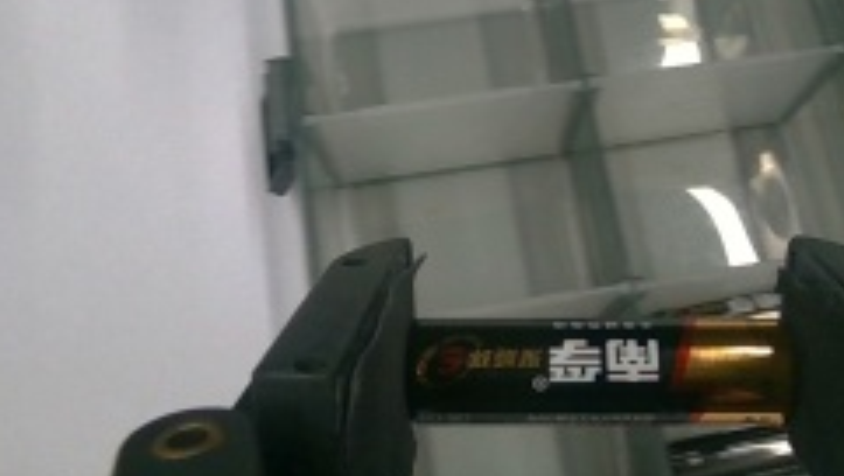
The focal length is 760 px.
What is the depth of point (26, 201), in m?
0.201
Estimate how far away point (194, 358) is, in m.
0.193
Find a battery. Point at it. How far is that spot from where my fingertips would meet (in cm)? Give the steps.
Where the fingertips would meet: at (594, 289), depth ≈ 11.2 cm
Battery: at (698, 369), depth ≈ 8.4 cm
Ahead = object depth - fingertip depth = 8.4 - 11.2 = -2.8 cm
Right of the fingertips ≈ 0.9 cm
Down from the fingertips ≈ 0.7 cm
Straight-line distance = √(ahead² + right² + down²) = √((-2.8)² + 0.9² + 0.7²) = 3.0 cm
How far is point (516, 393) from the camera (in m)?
0.084
